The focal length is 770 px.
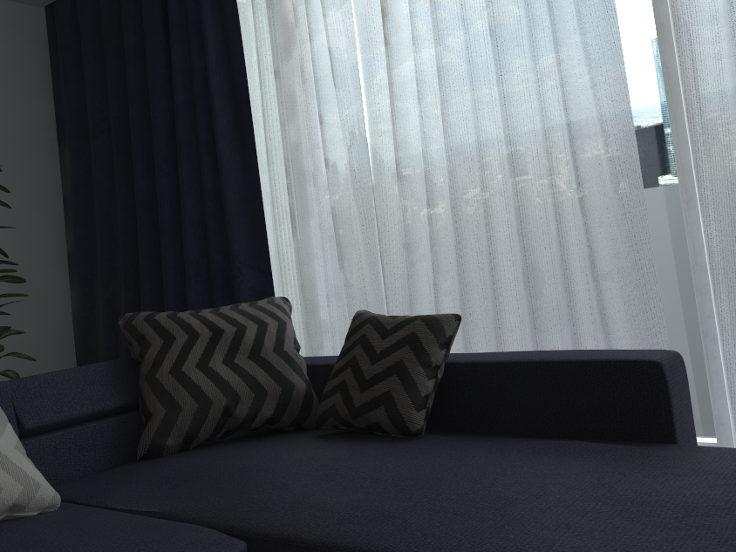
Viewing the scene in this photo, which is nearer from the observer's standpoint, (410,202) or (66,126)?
(410,202)

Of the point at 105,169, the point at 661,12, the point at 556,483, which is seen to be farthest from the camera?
the point at 105,169

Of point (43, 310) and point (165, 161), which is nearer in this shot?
point (165, 161)

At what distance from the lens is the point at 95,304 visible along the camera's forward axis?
441 cm

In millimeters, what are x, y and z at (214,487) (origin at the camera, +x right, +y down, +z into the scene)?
(-366, 504, 1900)

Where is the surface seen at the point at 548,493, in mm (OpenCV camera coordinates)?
(360, 429, 1584)

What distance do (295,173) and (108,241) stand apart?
138cm

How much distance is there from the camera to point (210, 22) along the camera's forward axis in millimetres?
3631

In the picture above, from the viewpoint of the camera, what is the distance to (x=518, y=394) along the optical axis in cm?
217

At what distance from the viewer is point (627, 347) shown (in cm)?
264

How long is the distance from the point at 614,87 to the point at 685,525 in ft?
5.31

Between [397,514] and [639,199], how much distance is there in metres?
1.49

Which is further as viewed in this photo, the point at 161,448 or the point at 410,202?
the point at 410,202

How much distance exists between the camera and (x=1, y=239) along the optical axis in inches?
165

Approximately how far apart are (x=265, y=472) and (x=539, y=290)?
51.0 inches

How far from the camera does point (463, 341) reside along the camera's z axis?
299cm

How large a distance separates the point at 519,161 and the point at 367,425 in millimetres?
1141

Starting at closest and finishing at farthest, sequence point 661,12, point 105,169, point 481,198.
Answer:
1. point 661,12
2. point 481,198
3. point 105,169

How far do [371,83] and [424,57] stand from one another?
0.85ft

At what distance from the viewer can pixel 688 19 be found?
2355 millimetres

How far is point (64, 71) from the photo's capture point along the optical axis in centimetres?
434

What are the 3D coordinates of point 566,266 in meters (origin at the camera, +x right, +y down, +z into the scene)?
(0.70, -0.04, 2.72)

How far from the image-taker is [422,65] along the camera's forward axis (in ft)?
9.94
